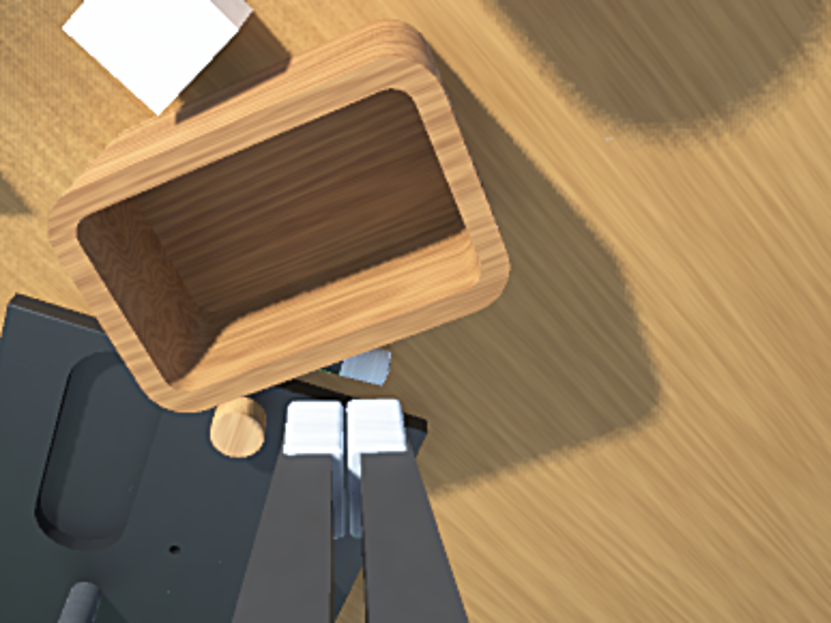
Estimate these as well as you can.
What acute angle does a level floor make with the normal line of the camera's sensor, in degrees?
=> approx. 61 degrees
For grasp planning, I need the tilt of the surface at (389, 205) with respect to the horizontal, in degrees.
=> approx. 0 degrees
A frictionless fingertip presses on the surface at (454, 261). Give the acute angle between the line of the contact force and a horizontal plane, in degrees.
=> approx. 0 degrees
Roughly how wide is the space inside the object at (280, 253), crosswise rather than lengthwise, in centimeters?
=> approx. 6.9 centimeters
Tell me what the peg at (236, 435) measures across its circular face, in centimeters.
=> approx. 2.2 centimeters
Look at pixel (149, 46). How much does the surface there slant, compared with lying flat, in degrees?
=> approx. 0 degrees
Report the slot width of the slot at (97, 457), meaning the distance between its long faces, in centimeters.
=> approx. 4.1 centimeters
